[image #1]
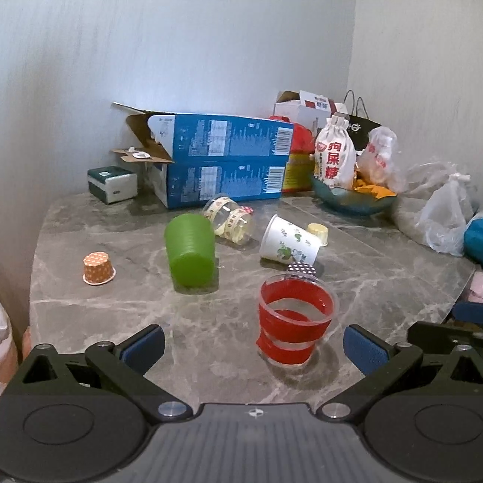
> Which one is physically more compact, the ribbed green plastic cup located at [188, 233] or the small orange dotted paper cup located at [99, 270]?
the small orange dotted paper cup
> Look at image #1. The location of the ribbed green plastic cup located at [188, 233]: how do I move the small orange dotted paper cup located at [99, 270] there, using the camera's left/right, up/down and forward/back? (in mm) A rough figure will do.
right by 119 millimeters, up by 47 millimeters, forward by 20 millimeters
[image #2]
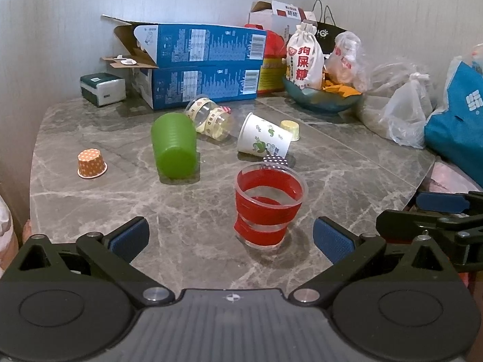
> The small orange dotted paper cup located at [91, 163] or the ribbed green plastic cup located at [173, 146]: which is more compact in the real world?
the small orange dotted paper cup
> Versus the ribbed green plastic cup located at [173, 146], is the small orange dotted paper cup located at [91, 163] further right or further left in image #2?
left
